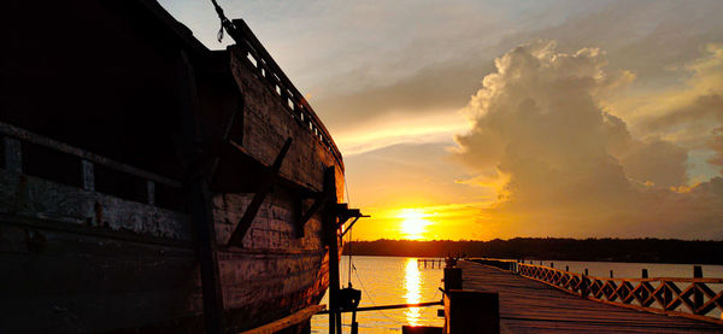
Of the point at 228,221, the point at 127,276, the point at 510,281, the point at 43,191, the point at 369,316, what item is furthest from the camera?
the point at 369,316

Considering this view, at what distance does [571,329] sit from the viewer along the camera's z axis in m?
8.49

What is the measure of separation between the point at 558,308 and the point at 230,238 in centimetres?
947

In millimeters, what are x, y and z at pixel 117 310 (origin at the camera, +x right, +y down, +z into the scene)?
(-2498, 1468, 4539)

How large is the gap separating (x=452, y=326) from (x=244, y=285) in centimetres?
448

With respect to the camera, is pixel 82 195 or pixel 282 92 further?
pixel 282 92

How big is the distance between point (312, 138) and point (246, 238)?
697 cm

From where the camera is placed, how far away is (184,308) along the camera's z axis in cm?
575

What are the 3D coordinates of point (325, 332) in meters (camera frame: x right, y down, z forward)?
(-2.96, 13.77, 36.97)

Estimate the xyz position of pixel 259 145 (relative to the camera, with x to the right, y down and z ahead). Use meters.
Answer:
(-2.03, -0.43, 8.86)

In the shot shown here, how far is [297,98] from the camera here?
1231 cm

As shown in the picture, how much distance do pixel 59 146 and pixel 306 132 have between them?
31.3 ft

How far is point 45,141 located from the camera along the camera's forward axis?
12.6 feet

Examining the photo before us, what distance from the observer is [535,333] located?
307 inches

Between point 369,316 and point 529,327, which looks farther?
point 369,316

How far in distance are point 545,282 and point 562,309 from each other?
37.0ft

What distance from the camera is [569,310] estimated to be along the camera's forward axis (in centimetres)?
1169

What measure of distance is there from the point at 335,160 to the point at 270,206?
10.5 meters

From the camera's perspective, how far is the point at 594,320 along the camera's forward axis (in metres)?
10.0

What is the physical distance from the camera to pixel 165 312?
5340 millimetres

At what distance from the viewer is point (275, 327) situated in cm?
842

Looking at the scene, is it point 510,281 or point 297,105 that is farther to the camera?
point 510,281

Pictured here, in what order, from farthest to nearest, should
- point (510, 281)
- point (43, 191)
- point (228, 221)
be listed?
point (510, 281), point (228, 221), point (43, 191)
